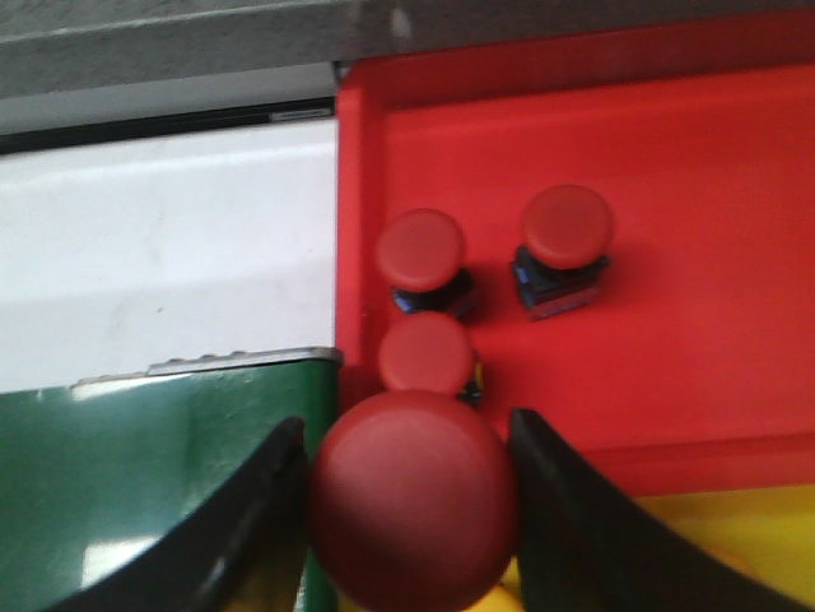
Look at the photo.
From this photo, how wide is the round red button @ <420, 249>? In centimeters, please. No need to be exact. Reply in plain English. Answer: I'd say 4 cm.
